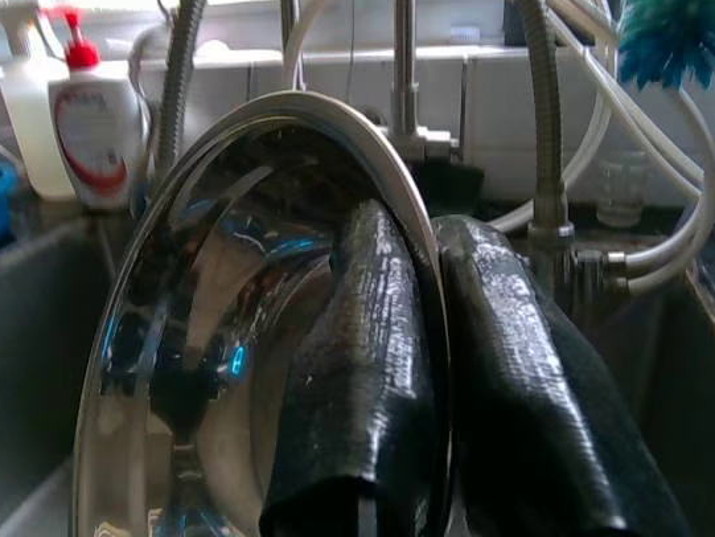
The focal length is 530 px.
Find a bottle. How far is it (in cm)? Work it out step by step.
Pixel: (97, 113)
Edges: (63, 8), (125, 206)
Span in pixels = sqrt((125 - 63)^2 + (206 - 8)^2) = 207 px
True span ≈ 19.7 cm
Distance = focal length * true span / span in pixels = 530 * 19.7 / 207 = 50.4 cm
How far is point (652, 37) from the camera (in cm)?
25.3
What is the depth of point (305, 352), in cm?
6.2
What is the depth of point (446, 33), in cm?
48.9
